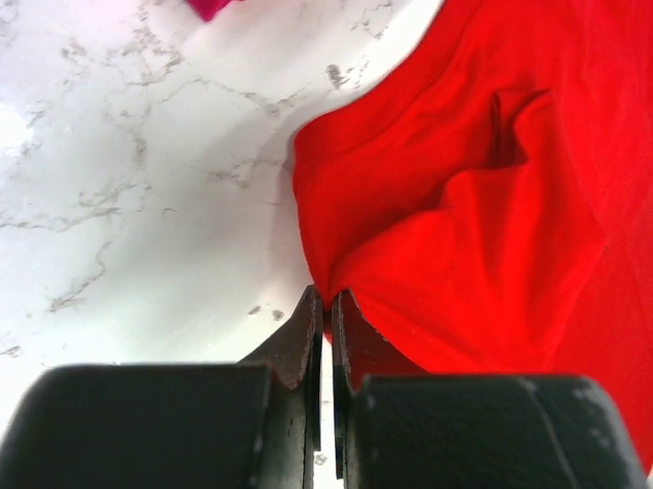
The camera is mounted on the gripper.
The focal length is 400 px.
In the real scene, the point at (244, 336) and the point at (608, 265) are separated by 30 cm, point to point.
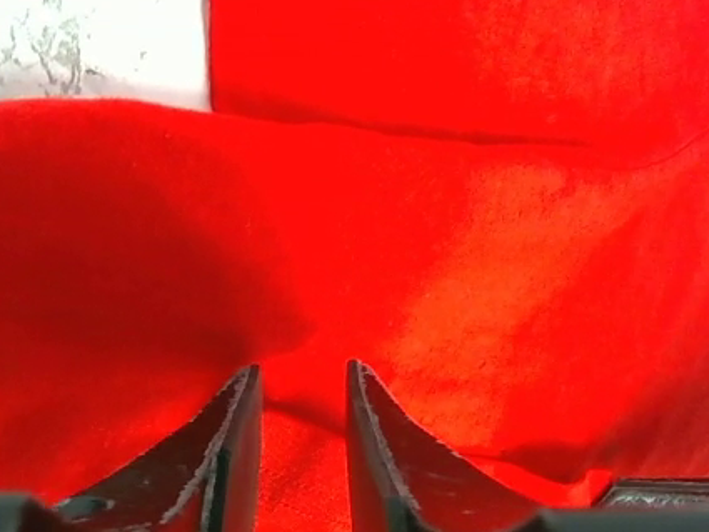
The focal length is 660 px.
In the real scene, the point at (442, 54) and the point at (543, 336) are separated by 9 cm, point to point.
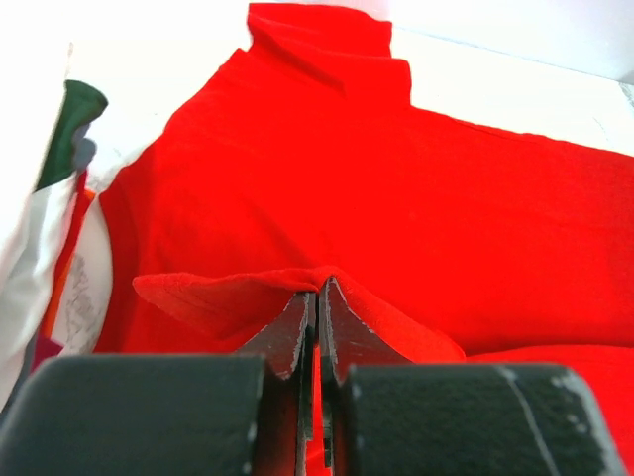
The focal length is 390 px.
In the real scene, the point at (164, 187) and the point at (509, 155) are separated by 36 cm, point to point.
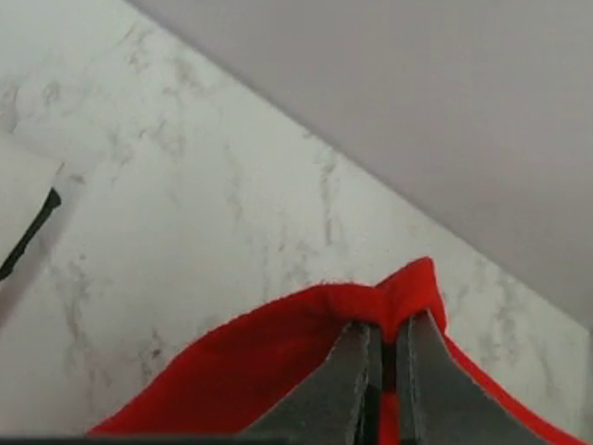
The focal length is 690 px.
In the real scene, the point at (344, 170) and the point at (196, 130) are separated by 16 cm, point to point.
